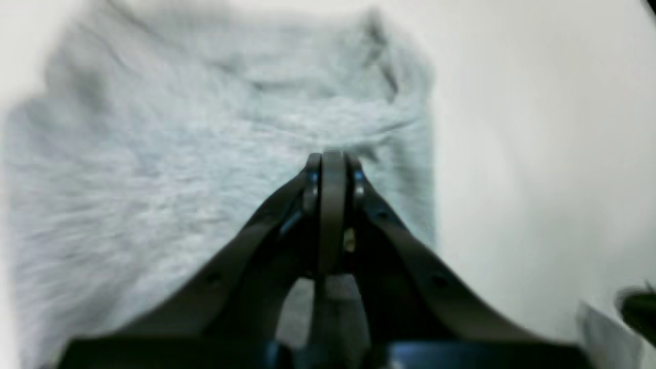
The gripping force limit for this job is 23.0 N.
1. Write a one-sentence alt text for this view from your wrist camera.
A blurry close view of a black gripper over a crumpled grey-blue piece of fabric on a pale surface.
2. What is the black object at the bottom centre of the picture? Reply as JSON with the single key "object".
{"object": "gripper"}
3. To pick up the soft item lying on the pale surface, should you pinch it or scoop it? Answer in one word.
Pinch
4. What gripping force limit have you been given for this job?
The gripping force limit for this job is 23.0 N.
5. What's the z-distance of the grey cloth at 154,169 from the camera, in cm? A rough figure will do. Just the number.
19
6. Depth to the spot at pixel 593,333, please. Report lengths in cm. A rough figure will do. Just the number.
23
